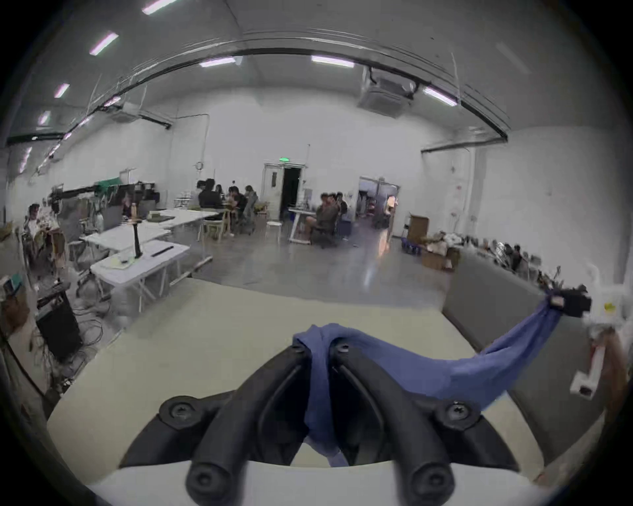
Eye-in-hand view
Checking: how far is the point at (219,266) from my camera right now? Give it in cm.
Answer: About 252.9 cm.
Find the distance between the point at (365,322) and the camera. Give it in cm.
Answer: Close to 106.8 cm.
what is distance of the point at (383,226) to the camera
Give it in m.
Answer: About 7.148 m.
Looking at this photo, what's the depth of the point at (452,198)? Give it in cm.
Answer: Approximately 646.1 cm.
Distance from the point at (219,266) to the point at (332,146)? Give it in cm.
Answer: Best guess: 572.9 cm.
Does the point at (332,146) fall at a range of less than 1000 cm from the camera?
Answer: Yes
